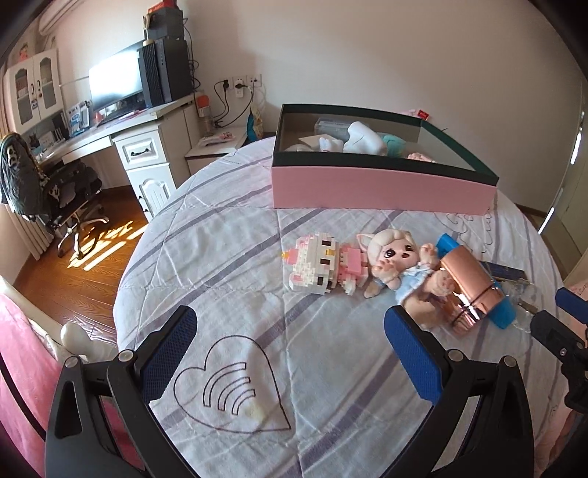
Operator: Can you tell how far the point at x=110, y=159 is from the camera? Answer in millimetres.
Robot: Roughly 1408 mm.
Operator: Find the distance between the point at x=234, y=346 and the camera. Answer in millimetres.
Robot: Roughly 123 mm from the viewpoint.
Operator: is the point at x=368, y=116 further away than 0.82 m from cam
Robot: nope
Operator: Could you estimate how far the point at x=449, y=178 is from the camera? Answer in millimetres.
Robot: That's 189 mm.
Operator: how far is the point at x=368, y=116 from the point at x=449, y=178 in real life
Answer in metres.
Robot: They're about 0.233 m apart.
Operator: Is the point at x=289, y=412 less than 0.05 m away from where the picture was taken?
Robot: nope
